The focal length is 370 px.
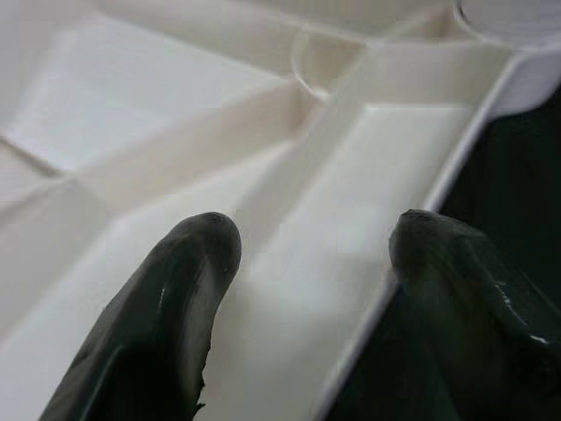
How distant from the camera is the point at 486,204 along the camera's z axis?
0.500ft

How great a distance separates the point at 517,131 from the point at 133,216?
0.178 metres

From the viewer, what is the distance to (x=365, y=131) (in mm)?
163

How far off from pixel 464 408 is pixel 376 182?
9.6 cm

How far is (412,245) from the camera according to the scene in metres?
0.082

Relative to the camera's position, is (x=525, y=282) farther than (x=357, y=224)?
No

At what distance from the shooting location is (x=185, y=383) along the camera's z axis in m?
0.061

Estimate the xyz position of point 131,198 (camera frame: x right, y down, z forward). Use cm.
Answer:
(-6.9, -0.5, 16.9)

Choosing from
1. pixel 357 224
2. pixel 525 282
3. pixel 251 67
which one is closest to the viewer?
pixel 525 282

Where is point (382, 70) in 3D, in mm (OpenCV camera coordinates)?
(46, -63, 165)

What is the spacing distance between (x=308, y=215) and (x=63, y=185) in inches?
4.50

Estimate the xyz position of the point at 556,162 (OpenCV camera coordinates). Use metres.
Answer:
(0.117, -0.020, 0.153)

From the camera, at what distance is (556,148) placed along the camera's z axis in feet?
0.512

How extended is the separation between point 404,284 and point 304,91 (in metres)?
0.121

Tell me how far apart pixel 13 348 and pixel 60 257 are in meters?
0.038

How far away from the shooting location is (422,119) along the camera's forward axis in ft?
0.516

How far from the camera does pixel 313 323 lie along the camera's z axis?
11.4 cm

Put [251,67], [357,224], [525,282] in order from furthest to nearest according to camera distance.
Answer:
[251,67]
[357,224]
[525,282]

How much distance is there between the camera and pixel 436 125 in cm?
15.4

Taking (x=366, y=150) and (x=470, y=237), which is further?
(x=366, y=150)

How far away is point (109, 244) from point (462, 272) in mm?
145

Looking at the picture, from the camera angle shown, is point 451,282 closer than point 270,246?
Yes

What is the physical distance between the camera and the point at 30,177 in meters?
0.183
